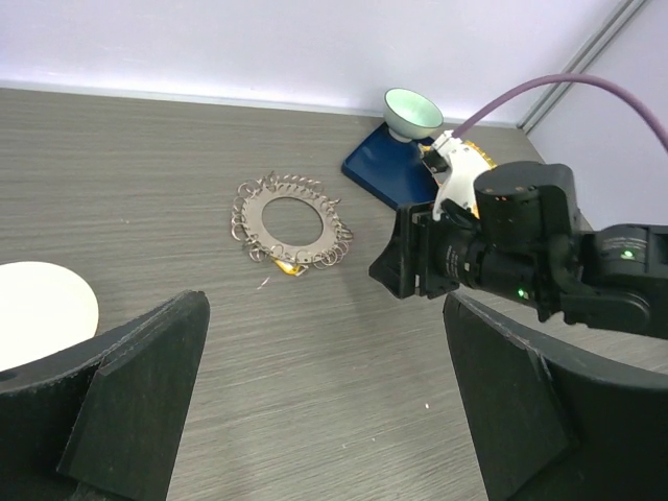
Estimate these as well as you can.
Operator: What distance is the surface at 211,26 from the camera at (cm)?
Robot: The camera is 58 cm from the surface at 211,26.
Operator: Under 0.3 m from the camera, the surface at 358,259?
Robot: no
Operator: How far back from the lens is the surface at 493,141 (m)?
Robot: The depth is 0.86 m.
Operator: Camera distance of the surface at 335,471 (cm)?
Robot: Roughly 40 cm from the viewpoint.
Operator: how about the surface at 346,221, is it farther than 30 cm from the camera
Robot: yes
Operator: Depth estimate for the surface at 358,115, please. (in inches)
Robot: About 29 in from the camera.
